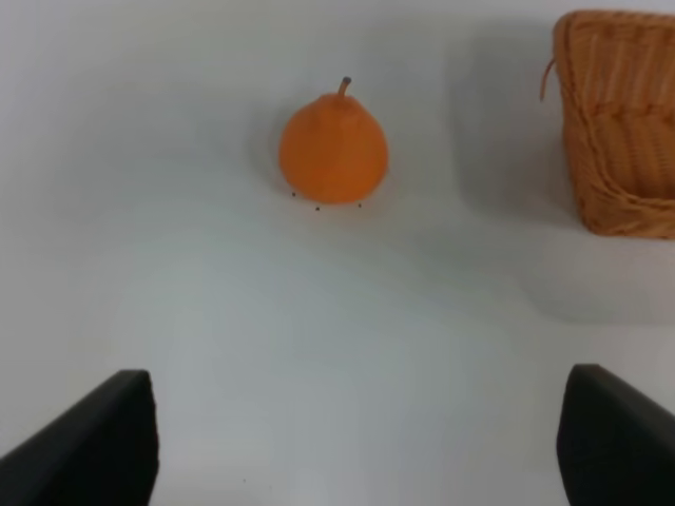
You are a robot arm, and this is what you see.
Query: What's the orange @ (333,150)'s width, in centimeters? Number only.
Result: 8.3
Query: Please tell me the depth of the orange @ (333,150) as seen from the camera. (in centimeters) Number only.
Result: 45.0
